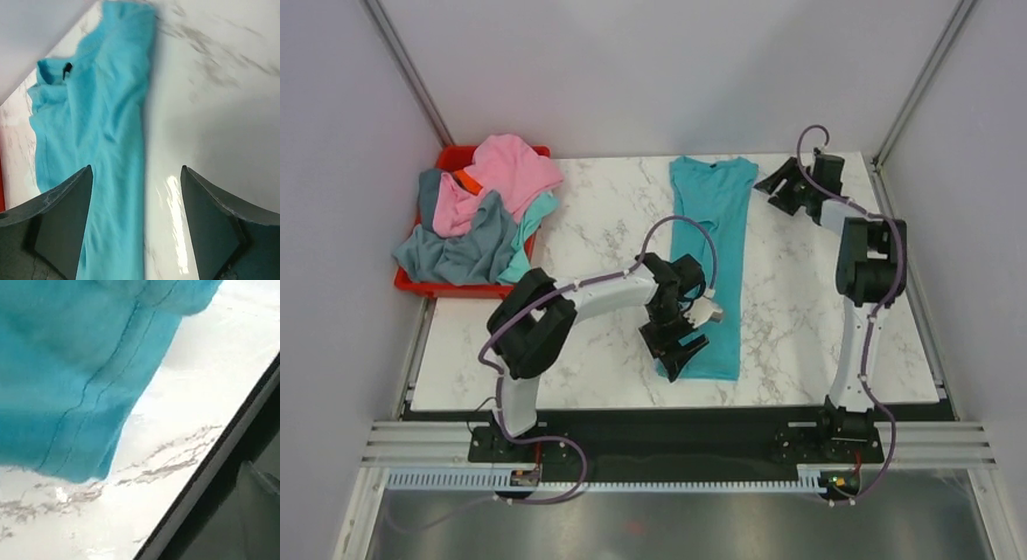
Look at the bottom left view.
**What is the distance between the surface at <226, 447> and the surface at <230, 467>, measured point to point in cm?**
1.6

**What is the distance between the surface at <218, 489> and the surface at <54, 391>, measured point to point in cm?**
13.0

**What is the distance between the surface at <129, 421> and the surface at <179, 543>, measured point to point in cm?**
11.2

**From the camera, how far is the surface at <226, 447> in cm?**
22.5

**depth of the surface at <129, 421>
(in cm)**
18.0

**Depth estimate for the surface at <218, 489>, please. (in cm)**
24.5

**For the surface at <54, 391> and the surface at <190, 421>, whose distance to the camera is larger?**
surface at <190, 421>

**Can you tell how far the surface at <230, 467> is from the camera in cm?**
23.7

